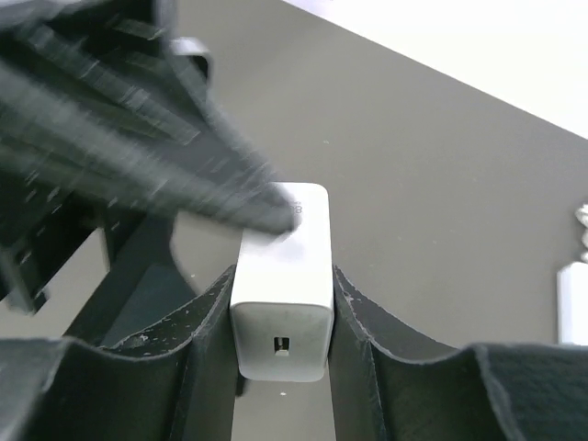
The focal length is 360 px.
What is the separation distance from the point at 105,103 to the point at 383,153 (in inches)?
16.32

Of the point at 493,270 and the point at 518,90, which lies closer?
the point at 493,270

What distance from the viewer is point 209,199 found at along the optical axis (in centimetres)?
8.4

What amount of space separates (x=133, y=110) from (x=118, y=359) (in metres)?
0.075

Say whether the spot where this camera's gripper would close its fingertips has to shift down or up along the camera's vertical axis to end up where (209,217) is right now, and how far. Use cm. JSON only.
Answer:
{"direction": "up", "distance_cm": 2.2}

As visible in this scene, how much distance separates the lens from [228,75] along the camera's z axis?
538mm

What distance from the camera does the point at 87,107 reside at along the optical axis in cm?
9.3

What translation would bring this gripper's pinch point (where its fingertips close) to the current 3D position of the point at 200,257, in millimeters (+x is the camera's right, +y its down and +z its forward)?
(-97, 17, 241)

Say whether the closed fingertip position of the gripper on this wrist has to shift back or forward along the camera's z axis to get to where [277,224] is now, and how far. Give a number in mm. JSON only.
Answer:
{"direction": "back", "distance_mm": 64}

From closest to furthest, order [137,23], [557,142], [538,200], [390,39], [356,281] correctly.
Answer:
[137,23]
[356,281]
[538,200]
[557,142]
[390,39]

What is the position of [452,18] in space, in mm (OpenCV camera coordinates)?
(220, -284, 494)

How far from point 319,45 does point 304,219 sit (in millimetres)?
539

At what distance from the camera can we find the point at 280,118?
0.497 m

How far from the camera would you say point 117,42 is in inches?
4.74

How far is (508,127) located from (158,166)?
1.783ft

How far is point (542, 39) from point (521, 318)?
35.0 centimetres

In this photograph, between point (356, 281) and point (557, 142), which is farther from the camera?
point (557, 142)

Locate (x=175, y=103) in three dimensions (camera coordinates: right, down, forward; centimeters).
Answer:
(-3.7, -3.7, 11.0)

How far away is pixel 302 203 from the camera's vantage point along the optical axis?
13.1 centimetres

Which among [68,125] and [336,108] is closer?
[68,125]

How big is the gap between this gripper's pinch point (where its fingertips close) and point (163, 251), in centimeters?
7.3

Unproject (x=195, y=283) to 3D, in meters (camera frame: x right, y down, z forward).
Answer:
(-0.103, 0.063, 0.376)

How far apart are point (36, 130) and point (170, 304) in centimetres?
10.5

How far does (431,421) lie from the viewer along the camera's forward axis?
0.152 feet

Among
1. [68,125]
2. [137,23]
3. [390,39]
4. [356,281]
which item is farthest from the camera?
[390,39]

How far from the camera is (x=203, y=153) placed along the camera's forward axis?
0.313 ft

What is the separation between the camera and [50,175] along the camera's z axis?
0.269 ft
